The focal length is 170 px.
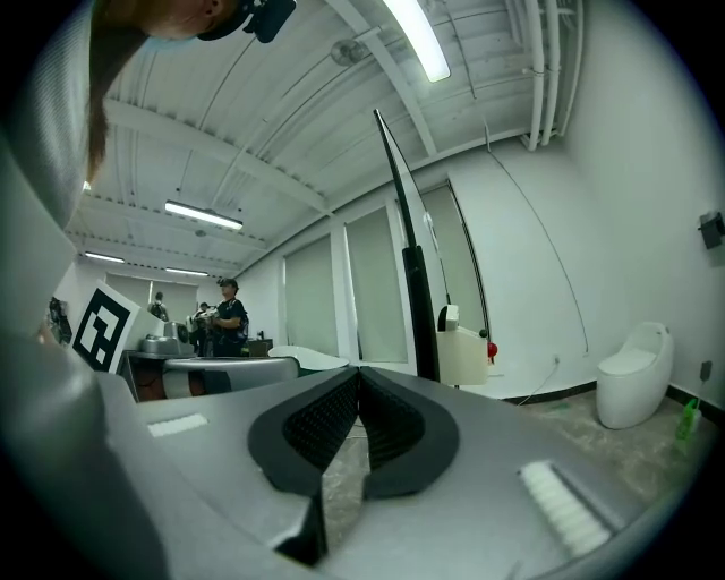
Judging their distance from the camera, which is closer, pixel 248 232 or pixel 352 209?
pixel 352 209

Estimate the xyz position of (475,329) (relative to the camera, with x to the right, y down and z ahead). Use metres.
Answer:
(1.045, 0.399, 1.360)

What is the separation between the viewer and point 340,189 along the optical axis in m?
2.133

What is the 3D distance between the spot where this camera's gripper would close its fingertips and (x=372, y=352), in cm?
200.8

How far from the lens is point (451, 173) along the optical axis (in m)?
1.526

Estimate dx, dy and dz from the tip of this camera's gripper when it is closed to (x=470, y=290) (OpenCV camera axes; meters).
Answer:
(1.038, -0.004, 1.328)

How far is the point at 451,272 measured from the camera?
1.560 m

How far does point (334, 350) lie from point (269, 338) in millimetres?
1626

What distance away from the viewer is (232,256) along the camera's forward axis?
3560mm

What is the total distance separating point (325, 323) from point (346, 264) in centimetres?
91.7

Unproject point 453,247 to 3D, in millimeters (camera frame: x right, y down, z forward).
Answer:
(937, -381, 1570)

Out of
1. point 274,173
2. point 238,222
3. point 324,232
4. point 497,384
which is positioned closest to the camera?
point 497,384

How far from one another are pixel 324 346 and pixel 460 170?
2821mm

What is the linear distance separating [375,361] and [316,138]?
8.146 feet

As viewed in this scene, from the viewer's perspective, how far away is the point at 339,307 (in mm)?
2157

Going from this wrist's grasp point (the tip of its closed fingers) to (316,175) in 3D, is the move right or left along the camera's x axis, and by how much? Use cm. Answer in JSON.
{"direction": "left", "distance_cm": 52.4}

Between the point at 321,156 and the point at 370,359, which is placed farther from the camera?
the point at 370,359

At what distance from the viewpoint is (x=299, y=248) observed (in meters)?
3.027

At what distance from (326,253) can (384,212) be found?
1077 millimetres

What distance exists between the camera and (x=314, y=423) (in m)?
0.073

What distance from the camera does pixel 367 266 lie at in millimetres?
2152

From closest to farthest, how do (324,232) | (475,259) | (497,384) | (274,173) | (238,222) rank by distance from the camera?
(497,384)
(475,259)
(274,173)
(238,222)
(324,232)

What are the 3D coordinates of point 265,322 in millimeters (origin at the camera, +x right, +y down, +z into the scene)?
(-1930, 753, 3172)

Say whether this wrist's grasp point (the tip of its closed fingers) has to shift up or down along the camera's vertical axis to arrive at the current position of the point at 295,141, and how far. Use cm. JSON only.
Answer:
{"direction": "up", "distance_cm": 147.1}

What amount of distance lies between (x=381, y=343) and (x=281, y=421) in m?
1.965

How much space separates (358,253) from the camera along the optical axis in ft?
7.412

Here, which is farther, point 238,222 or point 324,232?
point 324,232
